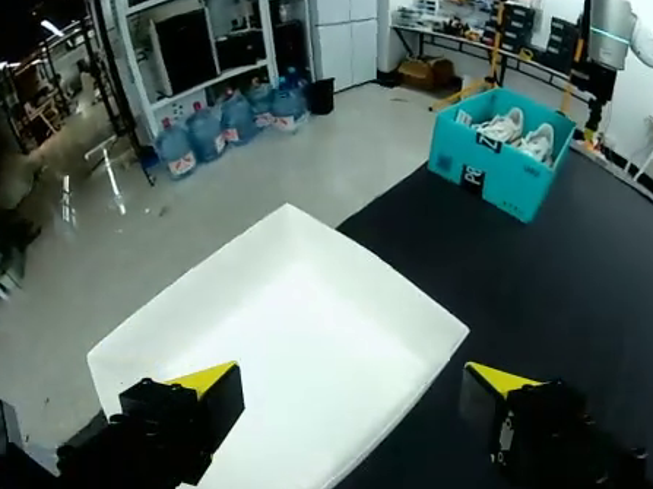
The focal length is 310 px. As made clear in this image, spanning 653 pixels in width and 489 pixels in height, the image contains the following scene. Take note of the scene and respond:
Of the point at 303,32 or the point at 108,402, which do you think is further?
the point at 303,32

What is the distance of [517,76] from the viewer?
2.544 m

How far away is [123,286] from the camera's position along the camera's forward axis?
5.031 feet

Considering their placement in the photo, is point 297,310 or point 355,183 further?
point 355,183

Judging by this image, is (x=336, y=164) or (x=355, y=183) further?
(x=336, y=164)

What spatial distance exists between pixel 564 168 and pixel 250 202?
168.4cm

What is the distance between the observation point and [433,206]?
0.636m

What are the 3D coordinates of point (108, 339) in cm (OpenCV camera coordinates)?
(-28.3, 11.8, 31.1)

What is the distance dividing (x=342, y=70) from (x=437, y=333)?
3245 millimetres

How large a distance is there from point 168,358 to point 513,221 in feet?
2.354

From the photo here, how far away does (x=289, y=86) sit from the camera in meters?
2.354

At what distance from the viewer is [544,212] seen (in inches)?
23.84

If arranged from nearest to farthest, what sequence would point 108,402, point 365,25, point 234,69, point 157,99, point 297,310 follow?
point 108,402, point 297,310, point 157,99, point 234,69, point 365,25

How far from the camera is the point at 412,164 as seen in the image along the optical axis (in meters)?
2.057

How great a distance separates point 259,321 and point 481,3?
367.1 cm

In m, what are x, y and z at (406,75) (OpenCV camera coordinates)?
(0.880, -1.953, 3.071)

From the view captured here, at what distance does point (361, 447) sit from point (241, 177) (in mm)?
2007

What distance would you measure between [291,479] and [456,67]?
4.007 meters

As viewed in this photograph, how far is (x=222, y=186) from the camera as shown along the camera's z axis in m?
2.040

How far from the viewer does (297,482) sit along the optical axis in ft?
1.020

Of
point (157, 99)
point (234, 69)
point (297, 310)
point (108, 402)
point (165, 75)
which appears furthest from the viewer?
point (234, 69)

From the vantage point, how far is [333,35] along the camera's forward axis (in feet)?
8.447

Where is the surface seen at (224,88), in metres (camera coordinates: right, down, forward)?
(-0.938, -1.392, 2.407)
